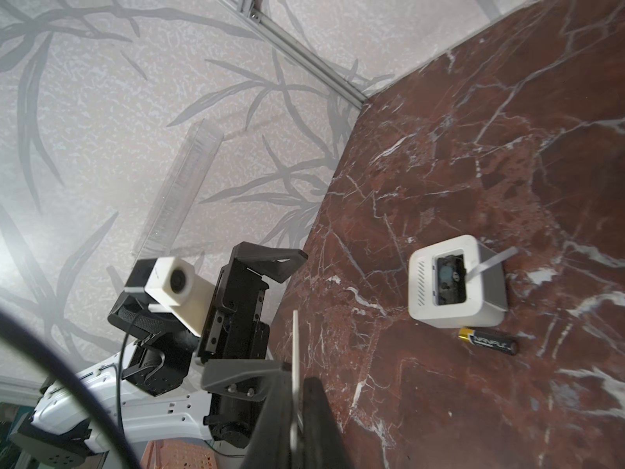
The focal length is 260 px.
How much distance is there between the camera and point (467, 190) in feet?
1.221

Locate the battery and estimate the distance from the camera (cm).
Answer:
(488, 345), 26.9 cm

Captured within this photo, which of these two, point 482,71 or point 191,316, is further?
point 482,71

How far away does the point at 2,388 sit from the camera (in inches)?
21.77

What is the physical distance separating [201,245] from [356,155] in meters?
0.478

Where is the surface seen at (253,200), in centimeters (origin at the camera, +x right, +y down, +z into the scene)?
(-17.5, -9.2, 75.8)

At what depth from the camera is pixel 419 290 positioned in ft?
1.080

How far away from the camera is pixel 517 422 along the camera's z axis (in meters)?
0.240

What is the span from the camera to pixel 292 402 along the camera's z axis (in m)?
0.078

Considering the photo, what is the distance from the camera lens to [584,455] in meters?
0.205

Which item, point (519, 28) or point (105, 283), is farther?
point (105, 283)

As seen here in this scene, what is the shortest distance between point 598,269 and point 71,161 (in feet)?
2.953

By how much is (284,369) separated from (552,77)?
0.430 metres

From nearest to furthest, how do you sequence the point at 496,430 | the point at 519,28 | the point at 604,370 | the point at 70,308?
the point at 604,370 < the point at 496,430 < the point at 519,28 < the point at 70,308

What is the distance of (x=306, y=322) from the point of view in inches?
23.21

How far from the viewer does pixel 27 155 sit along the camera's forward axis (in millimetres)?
550

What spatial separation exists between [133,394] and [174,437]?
139mm

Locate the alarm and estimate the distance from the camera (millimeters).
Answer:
(456, 284), 301 millimeters

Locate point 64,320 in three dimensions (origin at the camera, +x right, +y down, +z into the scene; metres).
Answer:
(-0.616, 0.199, 0.610)
